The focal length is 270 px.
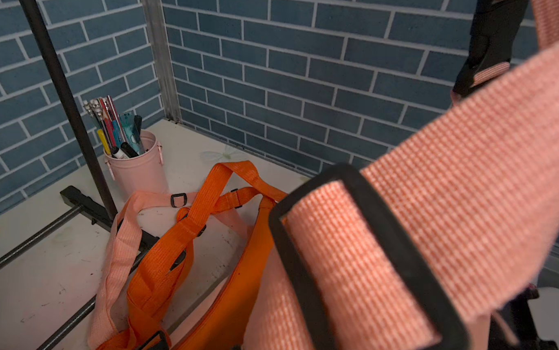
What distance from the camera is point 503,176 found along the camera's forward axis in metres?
0.063

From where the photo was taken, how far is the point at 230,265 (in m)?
0.427

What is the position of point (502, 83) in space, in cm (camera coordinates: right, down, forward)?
(4.8, -1.9, 6.8)

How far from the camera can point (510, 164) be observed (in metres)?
0.064

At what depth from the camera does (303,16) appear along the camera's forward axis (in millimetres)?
518

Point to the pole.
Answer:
(45,57)

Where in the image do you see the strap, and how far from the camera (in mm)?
[457,184], 66 mm

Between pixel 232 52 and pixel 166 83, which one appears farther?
pixel 166 83

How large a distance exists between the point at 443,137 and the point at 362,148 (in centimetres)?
54.6

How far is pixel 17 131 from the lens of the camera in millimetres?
485

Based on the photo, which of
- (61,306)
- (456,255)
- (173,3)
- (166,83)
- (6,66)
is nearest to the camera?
(456,255)

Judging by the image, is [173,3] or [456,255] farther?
[173,3]

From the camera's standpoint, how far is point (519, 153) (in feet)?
0.209

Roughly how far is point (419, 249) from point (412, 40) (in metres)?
0.482

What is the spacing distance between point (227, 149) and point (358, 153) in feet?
0.974

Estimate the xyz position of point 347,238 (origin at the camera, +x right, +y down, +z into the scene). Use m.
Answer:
(0.016, 0.014, 0.066)

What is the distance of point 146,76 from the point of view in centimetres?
71.7

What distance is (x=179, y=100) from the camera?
0.785 meters

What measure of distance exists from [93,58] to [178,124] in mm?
230
